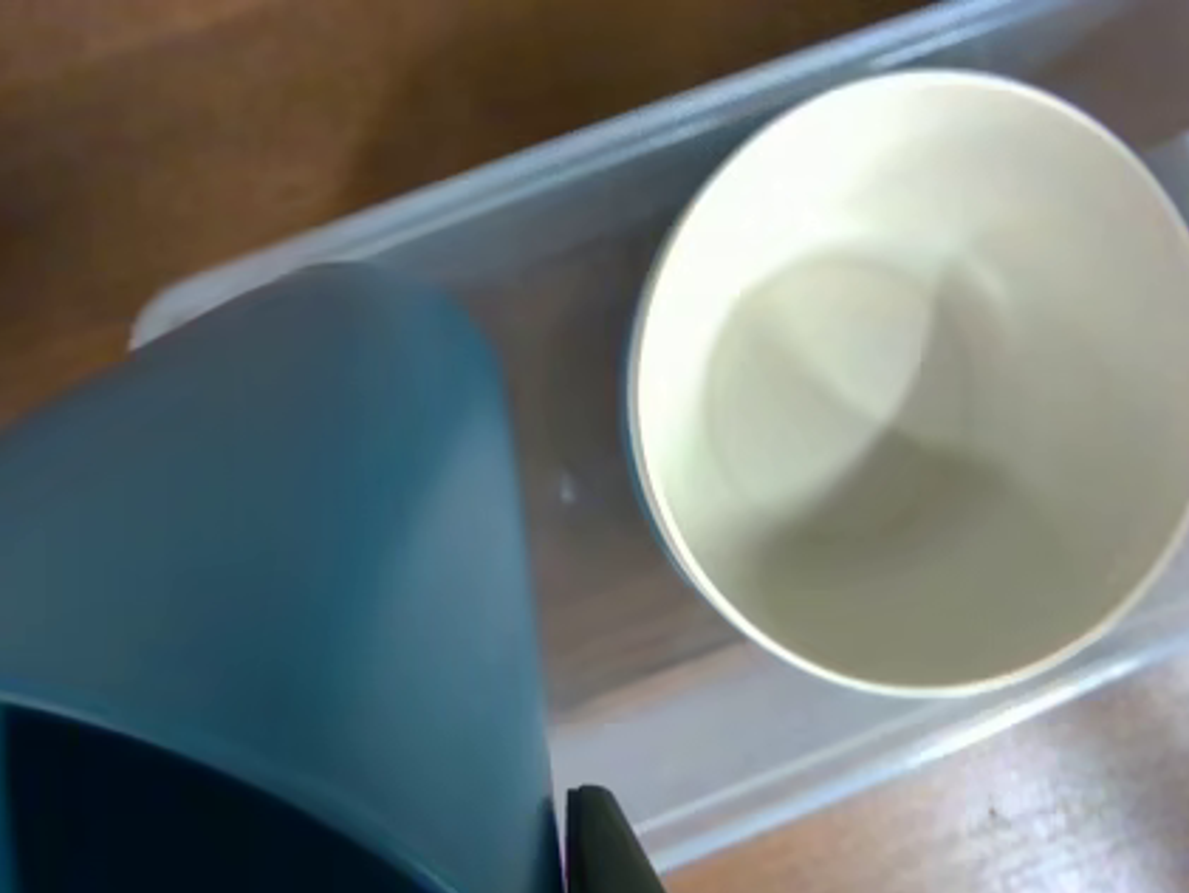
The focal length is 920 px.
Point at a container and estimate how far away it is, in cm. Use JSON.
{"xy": [732, 744], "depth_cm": 35.0}
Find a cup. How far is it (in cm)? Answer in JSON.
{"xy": [927, 382], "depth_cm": 31.5}
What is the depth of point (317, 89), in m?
0.314
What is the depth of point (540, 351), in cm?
32.9
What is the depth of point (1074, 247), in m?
0.275
